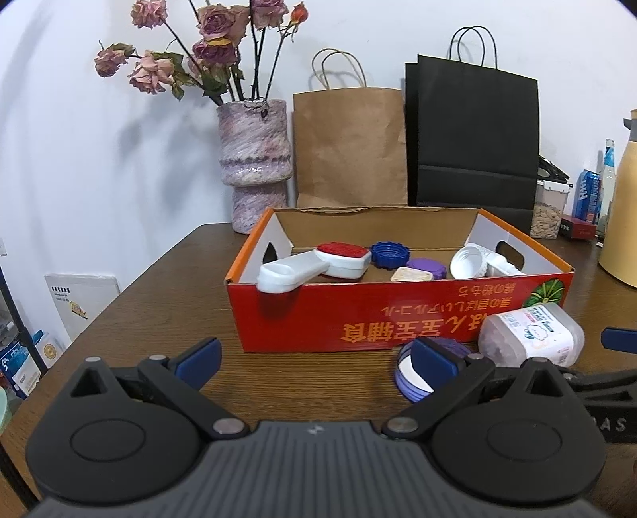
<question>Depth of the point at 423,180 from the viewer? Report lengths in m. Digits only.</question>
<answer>0.47</answer>
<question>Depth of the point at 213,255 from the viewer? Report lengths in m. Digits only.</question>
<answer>0.45</answer>
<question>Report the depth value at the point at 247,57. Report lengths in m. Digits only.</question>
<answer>0.49</answer>
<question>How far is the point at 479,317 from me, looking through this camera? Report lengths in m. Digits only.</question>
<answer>0.23</answer>
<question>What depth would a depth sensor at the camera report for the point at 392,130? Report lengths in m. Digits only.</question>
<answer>0.48</answer>
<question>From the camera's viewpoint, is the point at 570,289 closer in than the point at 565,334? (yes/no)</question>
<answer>no</answer>
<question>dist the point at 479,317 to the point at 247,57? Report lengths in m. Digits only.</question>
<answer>0.60</answer>
